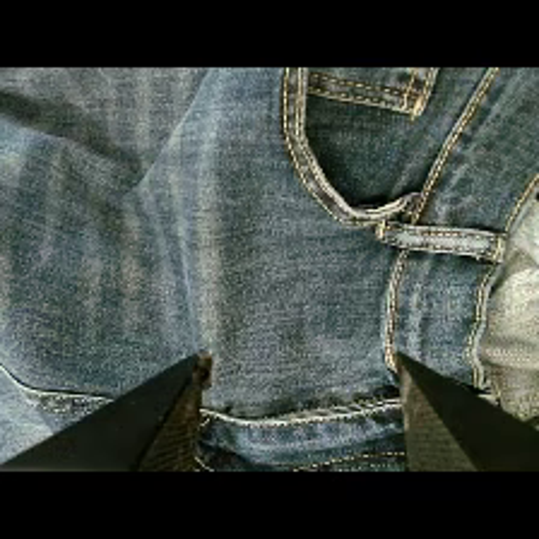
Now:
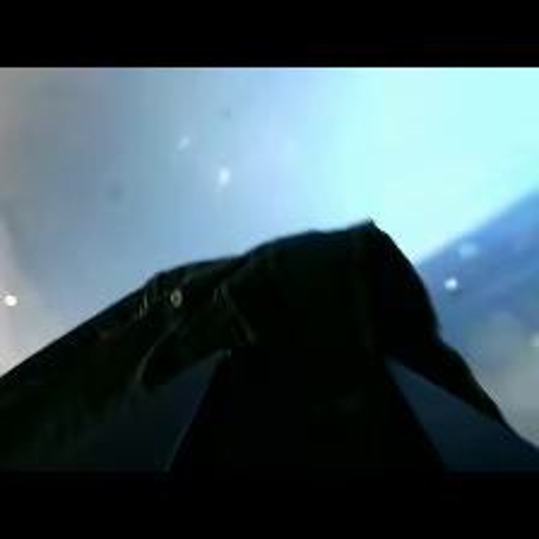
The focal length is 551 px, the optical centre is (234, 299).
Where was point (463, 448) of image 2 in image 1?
on the gripper
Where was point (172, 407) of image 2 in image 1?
on the gripper
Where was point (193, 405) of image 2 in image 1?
on the gripper
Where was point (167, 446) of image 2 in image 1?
on the gripper
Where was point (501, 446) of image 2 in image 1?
on the gripper
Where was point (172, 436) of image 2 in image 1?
on the gripper
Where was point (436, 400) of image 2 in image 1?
on the gripper
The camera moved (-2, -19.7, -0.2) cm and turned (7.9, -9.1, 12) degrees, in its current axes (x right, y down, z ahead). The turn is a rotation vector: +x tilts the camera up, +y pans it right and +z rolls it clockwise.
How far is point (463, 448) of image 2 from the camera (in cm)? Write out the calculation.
Same point in image 1: it moves with the camera, so can't triangulate
Depth ≈ 10.1 cm
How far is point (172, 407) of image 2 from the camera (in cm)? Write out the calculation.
Same point in image 1: it moves with the camera, so can't triangulate
Depth ≈ 12.4 cm
